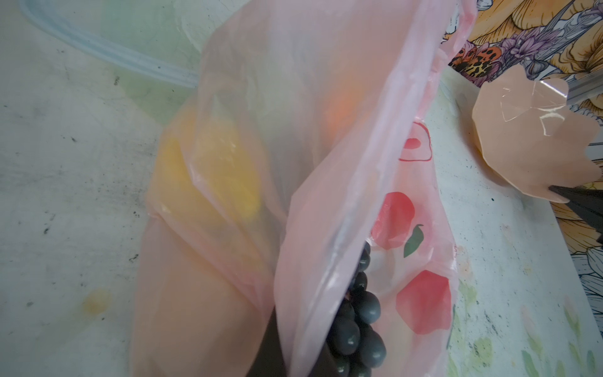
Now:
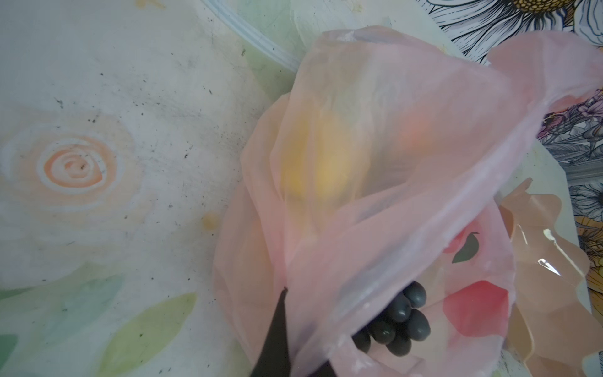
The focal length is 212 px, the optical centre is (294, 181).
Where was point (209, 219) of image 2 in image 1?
[95, 300]
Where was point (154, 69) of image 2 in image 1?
out of view
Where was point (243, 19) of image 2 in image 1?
[110, 40]
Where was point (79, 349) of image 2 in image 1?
out of view
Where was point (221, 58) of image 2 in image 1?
[85, 94]
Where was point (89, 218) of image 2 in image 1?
out of view
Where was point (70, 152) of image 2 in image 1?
out of view
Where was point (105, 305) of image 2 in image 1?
out of view
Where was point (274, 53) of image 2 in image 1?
[160, 72]
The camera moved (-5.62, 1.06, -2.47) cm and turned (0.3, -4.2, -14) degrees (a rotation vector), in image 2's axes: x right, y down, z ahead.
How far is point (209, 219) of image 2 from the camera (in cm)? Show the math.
Same point in image 1: (95, 300)
Lens distortion: small, but non-square pixels can throw off triangulation
Depth by eye ≈ 15.5 cm
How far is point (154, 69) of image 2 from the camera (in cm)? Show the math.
Same point in image 1: out of view, so can't triangulate
Depth by eye ≈ 15.9 cm
